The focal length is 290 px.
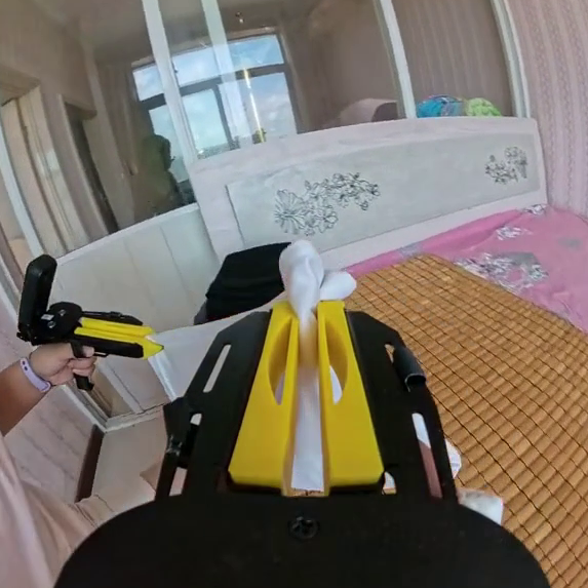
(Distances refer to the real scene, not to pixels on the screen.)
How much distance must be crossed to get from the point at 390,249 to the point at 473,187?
51.7 centimetres

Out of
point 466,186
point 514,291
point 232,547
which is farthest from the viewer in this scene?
point 466,186

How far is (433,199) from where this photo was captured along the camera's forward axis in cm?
104.5

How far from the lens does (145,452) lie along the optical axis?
120.2 cm

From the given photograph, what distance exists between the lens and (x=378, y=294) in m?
0.883

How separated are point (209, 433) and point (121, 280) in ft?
3.874

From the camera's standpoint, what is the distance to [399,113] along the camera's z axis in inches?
39.04

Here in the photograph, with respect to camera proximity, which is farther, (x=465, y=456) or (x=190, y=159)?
(x=190, y=159)

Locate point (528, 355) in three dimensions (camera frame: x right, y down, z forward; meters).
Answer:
(0.535, 0.138, 0.513)

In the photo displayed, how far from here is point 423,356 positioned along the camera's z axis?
24.20 inches

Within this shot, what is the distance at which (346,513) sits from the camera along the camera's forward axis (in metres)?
0.044

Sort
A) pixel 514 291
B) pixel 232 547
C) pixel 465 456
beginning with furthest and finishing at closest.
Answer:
pixel 514 291
pixel 465 456
pixel 232 547

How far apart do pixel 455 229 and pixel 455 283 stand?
1.347 feet

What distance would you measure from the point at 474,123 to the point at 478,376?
3.667ft

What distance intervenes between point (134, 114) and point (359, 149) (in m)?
0.818

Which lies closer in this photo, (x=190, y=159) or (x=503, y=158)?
(x=190, y=159)

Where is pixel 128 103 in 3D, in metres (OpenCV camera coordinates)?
(-0.596, -0.682, 0.804)

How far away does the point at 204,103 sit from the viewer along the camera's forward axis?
826 mm

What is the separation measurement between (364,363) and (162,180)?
3.603ft

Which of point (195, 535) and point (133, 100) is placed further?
point (133, 100)

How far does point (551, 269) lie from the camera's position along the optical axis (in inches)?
29.59

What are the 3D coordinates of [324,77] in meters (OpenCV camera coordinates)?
(0.107, -0.802, 0.890)

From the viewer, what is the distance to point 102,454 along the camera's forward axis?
3.978ft
